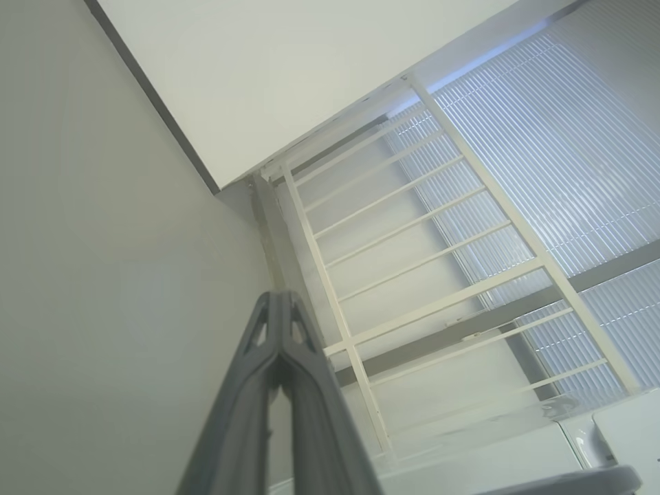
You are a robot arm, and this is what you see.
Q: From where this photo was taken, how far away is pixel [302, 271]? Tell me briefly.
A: About 1.5 m from the camera.
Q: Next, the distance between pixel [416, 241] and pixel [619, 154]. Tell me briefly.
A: Just about 0.7 m.
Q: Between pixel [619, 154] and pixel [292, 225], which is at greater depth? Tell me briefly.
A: That's pixel [292, 225].
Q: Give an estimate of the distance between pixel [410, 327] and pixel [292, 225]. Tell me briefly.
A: I'd say 0.7 m.
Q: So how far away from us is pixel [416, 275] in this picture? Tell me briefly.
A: Estimated at 1.2 m.
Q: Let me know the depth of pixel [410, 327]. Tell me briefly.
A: The depth is 1.2 m.
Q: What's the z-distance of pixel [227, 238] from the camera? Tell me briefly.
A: Somewhere near 1.3 m.
